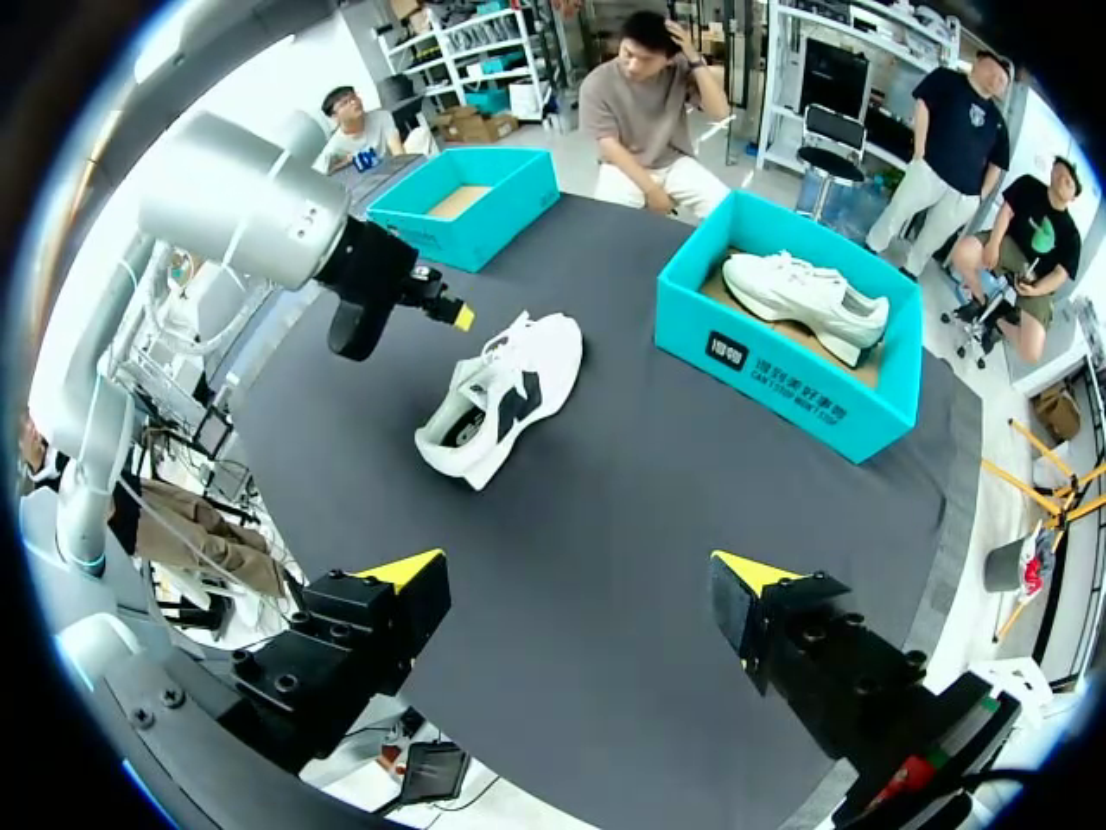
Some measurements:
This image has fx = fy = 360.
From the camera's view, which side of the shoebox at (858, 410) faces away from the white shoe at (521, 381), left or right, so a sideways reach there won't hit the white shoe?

right

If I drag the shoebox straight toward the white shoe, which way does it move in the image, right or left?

left

